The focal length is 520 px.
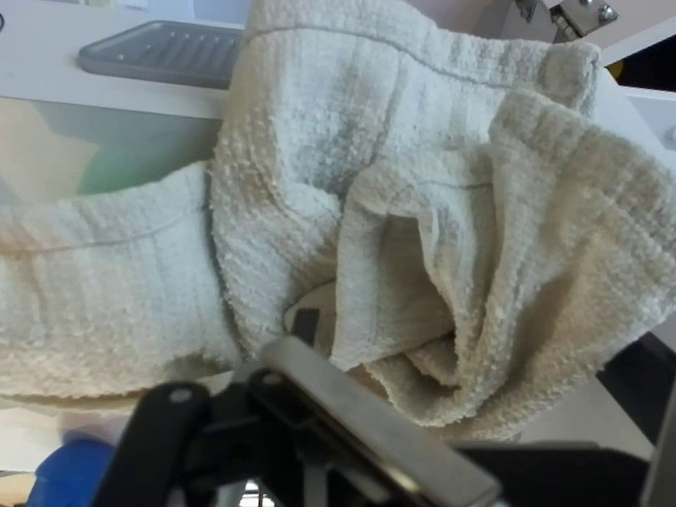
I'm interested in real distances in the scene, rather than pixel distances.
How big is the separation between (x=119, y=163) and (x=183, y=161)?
0.022 m

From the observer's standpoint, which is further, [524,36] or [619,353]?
[524,36]

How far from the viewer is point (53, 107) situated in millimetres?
169

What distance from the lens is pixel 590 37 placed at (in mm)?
253

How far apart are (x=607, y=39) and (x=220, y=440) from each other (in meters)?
0.249

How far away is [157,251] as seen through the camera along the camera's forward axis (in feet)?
0.524

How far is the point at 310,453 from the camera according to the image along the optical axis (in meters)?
0.094

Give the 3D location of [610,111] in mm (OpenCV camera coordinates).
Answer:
(110, -58, 205)

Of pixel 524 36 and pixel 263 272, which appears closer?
pixel 263 272

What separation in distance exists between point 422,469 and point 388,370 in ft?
0.368

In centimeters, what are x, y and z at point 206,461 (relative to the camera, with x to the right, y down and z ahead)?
(-2.5, 4.0, 10.2)

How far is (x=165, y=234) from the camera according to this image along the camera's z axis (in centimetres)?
16.0

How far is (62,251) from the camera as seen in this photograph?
14.9cm

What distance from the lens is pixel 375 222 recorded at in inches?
6.48

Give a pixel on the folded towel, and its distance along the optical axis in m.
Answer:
[361, 134], 0.162 m

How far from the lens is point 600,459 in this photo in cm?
9.0

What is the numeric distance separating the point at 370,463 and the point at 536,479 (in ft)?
0.091
